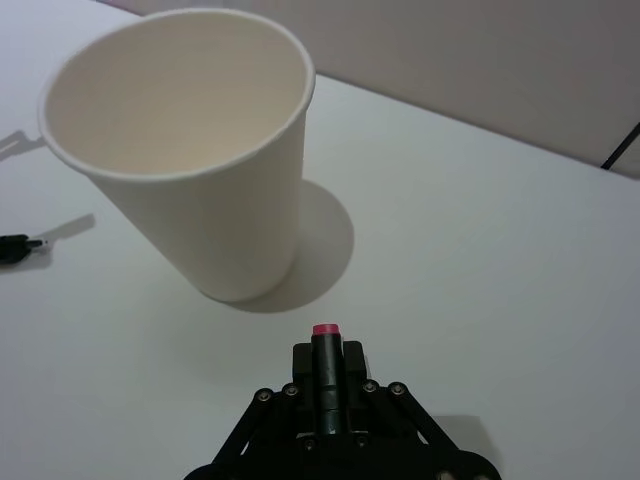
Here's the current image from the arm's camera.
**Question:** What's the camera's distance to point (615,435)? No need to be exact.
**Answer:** ~177 mm.

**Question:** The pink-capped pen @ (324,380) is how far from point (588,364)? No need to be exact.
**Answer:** ~139 mm.

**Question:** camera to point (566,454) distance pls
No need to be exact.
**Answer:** ~174 mm.

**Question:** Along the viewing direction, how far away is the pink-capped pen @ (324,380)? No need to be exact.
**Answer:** ~148 mm.

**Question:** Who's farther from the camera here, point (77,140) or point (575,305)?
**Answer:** Point (575,305).

